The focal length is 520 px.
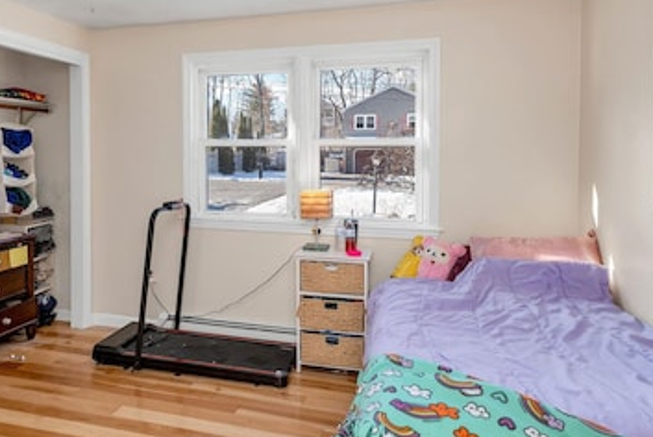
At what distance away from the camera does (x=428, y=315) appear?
8.57ft

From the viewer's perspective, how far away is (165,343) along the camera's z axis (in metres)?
3.48

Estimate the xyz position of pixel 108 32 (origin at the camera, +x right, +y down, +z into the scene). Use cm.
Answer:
(-170, -145, 372)

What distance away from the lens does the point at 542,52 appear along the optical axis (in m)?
3.30

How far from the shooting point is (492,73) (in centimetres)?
335

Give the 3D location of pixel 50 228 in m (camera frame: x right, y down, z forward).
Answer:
(-2.30, 0.09, 4.06)

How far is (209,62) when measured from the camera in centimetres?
367

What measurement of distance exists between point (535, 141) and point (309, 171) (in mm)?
1443

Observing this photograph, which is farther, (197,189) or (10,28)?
(197,189)

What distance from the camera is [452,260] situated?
10.6 feet

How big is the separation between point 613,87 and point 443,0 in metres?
1.15

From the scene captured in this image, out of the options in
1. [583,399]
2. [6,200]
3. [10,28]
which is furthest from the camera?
[6,200]

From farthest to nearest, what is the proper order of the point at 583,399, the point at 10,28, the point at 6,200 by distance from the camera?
1. the point at 6,200
2. the point at 10,28
3. the point at 583,399

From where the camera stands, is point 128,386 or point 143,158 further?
point 143,158

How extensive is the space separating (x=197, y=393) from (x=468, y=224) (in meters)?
1.98

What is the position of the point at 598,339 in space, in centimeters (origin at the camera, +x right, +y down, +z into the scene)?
(105, 46, 226)

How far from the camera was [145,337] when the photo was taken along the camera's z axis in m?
3.52

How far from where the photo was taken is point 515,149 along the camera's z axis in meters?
3.40

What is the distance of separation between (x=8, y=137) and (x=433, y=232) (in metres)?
3.12

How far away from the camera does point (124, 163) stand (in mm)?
3845

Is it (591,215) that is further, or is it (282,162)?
(282,162)

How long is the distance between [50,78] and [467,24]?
3172mm

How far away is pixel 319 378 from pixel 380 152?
60.7 inches
